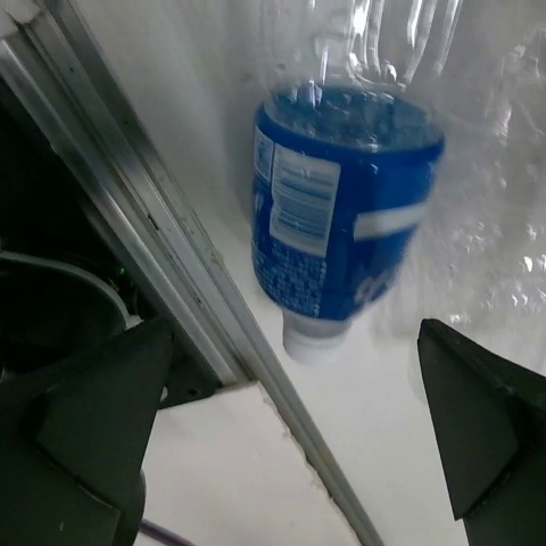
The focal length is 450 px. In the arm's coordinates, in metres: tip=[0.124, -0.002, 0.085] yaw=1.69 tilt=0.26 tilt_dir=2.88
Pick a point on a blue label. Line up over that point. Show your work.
Blue label: pixel (338, 207)
Going straight down, the gripper lands at: (289, 295)
Offset right in the picture ≈ 0.016 m
Offset up in the picture ≈ 0.039 m
Picture right, in the arm's axes = (cos(yaw), sin(yaw)) = (cos(1.69), sin(1.69)) = (-0.119, 0.993)
Picture up, in the arm's axes = (-sin(yaw), cos(yaw)) = (-0.993, -0.119)
Move = offset right * picture right + offset up * picture up = 0.016 * (-0.119, 0.993) + 0.039 * (-0.993, -0.119) = (-0.041, 0.011) m
Goal = tip + move = (0.124, -0.002) + (-0.041, 0.011) = (0.083, 0.009) m
Distance to move = sqrt((-0.041)^2 + 0.011^2) = 0.042 m
Lined up to begin with (within 0.02 m)? 0.042 >= 0.02, so no
